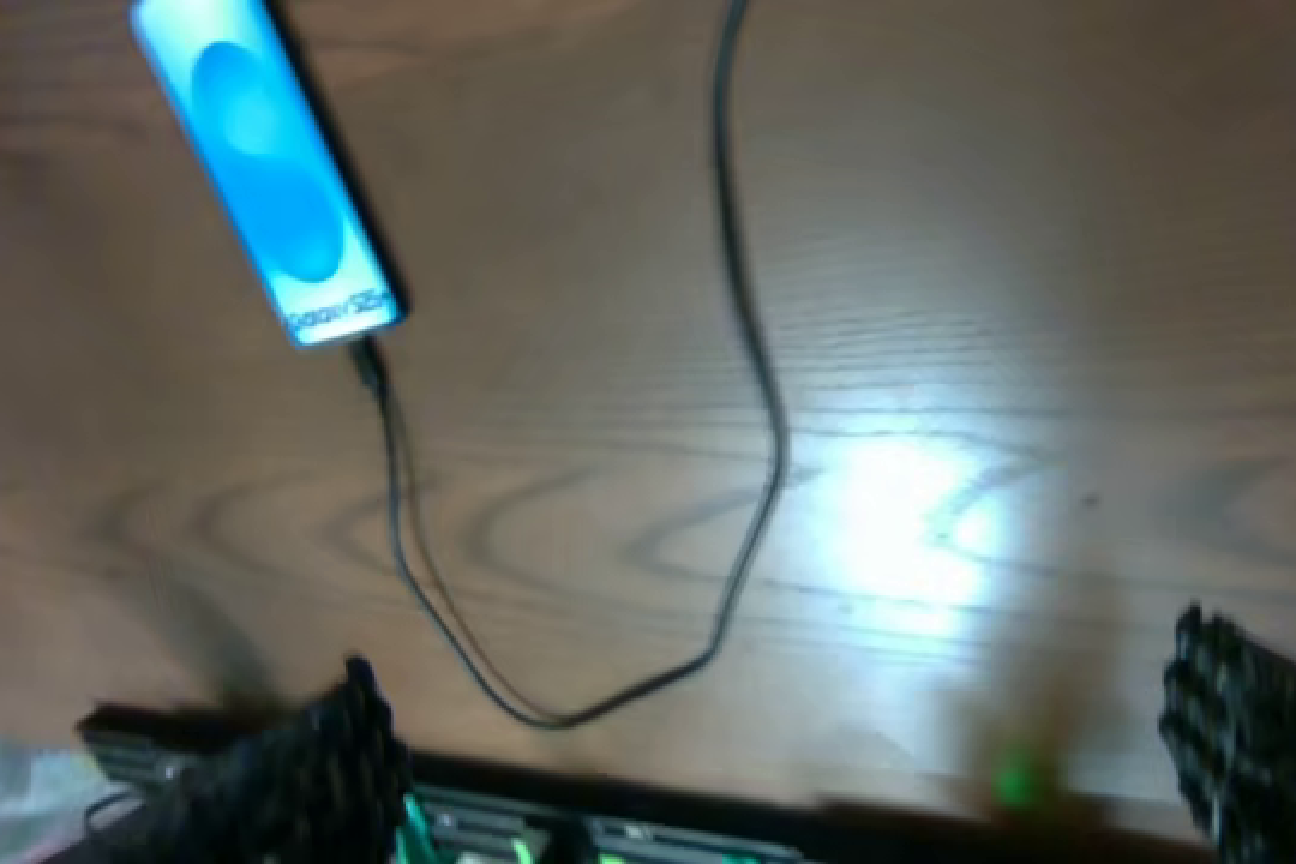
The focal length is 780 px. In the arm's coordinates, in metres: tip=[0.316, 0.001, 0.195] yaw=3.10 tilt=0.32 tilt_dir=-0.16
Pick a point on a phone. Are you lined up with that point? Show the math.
Phone: at (214, 46)
Going straight down, the gripper lands at: (937, 317)
Gap right in the picture ≈ -0.299 m
Gap up in the picture ≈ 0.091 m
Picture right, in the arm's axes = (cos(yaw), sin(yaw)) = (cos(3.10), sin(3.10)) = (-0.999, 0.042)
Picture up, in the arm's axes = (-sin(yaw), cos(yaw)) = (-0.042, -0.999)
Move = gap right * picture right + gap up * picture up = -0.299 * (-0.999, 0.042) + 0.091 * (-0.042, -0.999) = (0.295, -0.103) m
Goal = tip + move = (0.316, 0.001) + (0.295, -0.103) = (0.611, -0.102) m
Distance to move = sqrt(0.295^2 + (-0.103)^2) = 0.312 m
Lined up (within 0.02 m)? 0.312 >= 0.02, so no
